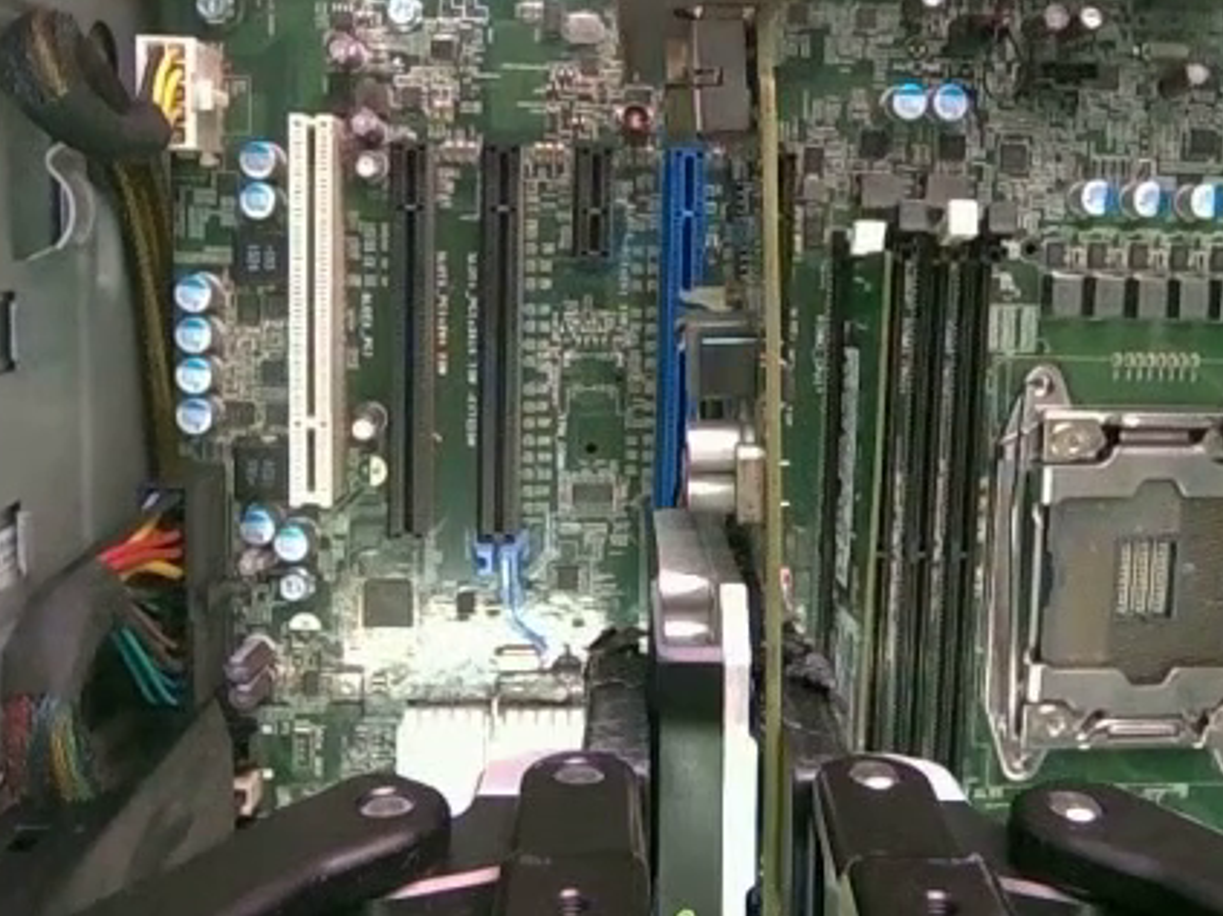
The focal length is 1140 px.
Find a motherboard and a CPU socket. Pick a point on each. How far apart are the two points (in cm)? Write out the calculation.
Motherboard: pixel (1117, 218), depth: about 26.8 cm
CPU socket: pixel (1143, 524), depth: about 27.4 cm
Gap in the image plane: about 7.4 cm
Depth gap = 27.4 - 26.8 = 0.6 cm
Straight-line distance = sqrt(gap in the image plane^2 + depth gap^2) = sqrt(7.4^2 + 0.6^2) = 7.4 cm
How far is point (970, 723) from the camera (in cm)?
27.7
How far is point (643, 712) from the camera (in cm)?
13.2
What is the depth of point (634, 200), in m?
0.262
